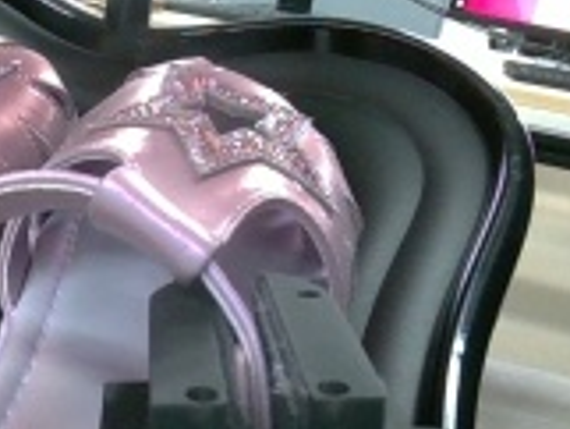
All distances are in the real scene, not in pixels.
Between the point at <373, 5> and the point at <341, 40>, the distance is 1.487m.
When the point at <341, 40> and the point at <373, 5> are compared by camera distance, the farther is the point at <373, 5>.
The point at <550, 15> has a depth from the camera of 1.579m.
